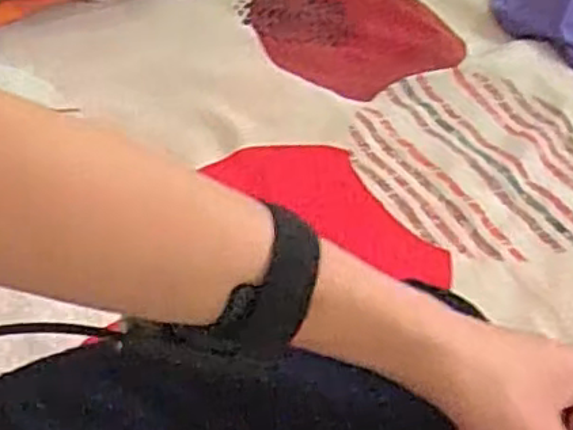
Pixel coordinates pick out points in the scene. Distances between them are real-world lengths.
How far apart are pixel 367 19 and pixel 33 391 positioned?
0.512 m

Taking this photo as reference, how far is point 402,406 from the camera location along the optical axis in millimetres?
422

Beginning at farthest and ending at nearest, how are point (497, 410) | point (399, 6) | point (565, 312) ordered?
point (399, 6) → point (565, 312) → point (497, 410)

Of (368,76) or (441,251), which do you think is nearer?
(441,251)

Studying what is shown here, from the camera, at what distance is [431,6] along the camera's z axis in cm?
83.9

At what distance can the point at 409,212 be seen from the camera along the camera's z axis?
0.614m

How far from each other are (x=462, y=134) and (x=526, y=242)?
0.124 metres

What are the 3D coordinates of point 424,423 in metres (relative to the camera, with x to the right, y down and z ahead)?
(0.073, 0.112, 0.418)

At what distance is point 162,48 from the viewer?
70.9 centimetres

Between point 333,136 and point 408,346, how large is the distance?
1.145ft

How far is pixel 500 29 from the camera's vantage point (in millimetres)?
805

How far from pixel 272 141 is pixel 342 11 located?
0.216 meters

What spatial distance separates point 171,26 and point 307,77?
141 mm

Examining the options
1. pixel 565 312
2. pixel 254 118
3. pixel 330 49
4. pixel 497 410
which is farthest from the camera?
pixel 330 49

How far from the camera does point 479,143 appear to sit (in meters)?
0.682

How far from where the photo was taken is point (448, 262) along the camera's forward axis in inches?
23.06

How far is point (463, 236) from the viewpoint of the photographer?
600 millimetres

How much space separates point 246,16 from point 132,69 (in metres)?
0.135

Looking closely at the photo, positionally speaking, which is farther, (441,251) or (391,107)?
(391,107)

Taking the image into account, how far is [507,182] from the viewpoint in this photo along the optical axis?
65.1cm

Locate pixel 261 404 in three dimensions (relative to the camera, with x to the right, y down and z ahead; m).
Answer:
(-0.014, 0.102, 0.416)

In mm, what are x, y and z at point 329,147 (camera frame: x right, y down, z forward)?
(36, -58, 653)

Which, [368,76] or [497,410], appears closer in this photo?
[497,410]
